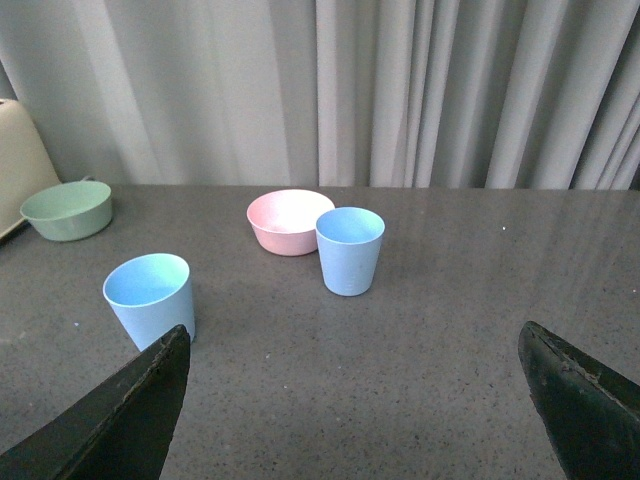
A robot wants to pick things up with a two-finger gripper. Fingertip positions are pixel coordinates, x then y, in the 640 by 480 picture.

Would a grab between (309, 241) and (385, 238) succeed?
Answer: Yes

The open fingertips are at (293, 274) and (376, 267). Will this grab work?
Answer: No

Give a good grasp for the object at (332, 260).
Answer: [[309, 243], [388, 246]]

